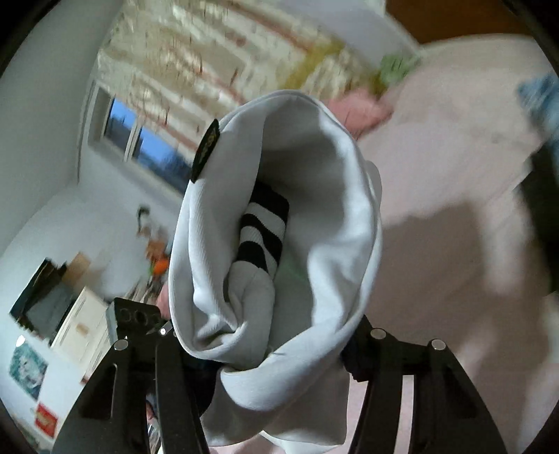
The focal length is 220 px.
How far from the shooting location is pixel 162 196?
6.005ft

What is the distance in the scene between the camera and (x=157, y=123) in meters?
1.188

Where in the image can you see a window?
(140,147)

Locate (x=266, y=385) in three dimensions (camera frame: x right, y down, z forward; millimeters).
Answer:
(-4, 52, 62)

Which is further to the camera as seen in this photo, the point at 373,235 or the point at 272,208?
the point at 272,208

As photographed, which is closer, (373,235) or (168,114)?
(373,235)

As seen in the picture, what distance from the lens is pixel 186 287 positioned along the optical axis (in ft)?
0.251

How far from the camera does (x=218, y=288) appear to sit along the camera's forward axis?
0.245ft

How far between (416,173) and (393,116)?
16.28 inches

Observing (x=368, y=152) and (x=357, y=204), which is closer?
(x=357, y=204)

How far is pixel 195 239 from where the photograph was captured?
7.3 cm

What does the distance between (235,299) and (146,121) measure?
169.1cm

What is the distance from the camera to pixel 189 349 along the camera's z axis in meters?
0.067

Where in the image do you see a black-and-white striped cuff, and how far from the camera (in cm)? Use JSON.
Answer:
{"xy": [262, 231], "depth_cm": 10.2}

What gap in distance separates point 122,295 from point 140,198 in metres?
0.966

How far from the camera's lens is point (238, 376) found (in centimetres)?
6.7

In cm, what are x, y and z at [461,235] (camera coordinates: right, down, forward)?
(25.5, 0.0, 22.1)

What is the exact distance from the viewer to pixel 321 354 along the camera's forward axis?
2.64 inches

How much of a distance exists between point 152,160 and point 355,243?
6.965 ft
